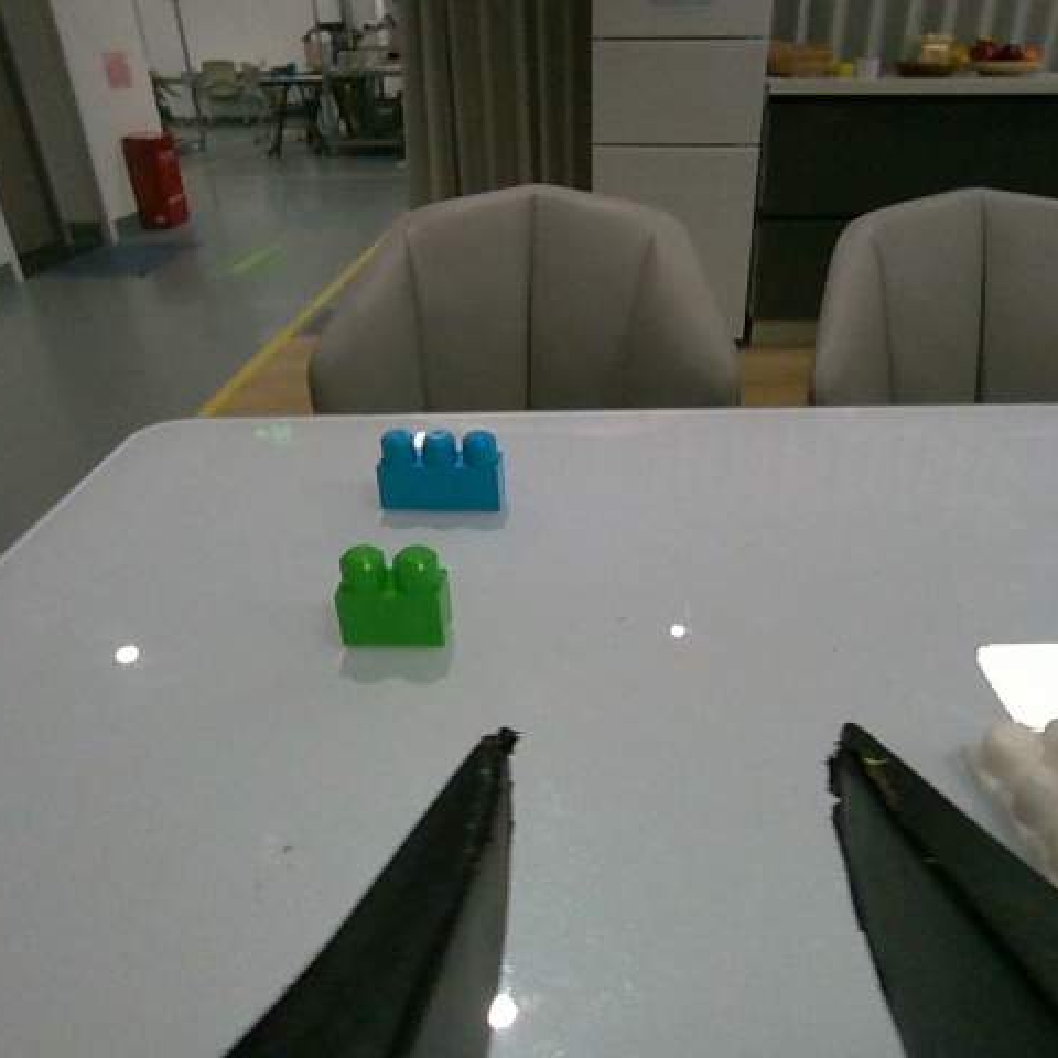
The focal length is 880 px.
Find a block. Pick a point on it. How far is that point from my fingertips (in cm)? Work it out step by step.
Where the fingertips would meet: pixel (645, 727), depth ≈ 10.2 cm
Block: pixel (433, 479), depth ≈ 68.6 cm
Ahead = object depth - fingertip depth = 68.6 - 10.2 = 58.4 cm
Right of the fingertips ≈ -11.4 cm
Down from the fingertips ≈ -7.0 cm
Total distance = √(ahead² + right² + down²) = √(58.4² + (-11.4)² + (-7.0)²) = 59.9 cm
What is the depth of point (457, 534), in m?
0.673
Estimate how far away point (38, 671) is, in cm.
53.3
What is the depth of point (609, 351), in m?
1.023
